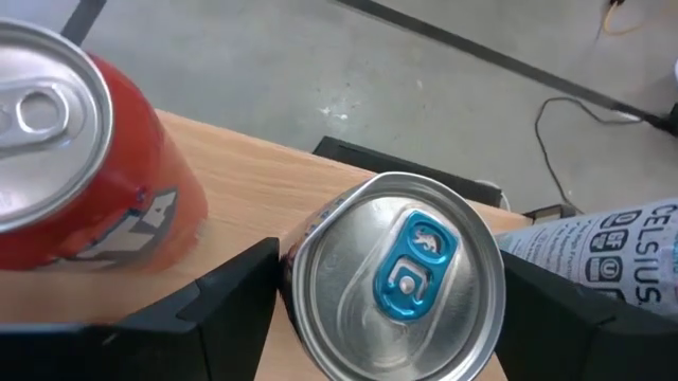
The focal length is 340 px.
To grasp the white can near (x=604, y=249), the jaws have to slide right.
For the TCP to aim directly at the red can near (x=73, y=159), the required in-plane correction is 74 mm left and 35 mm up.
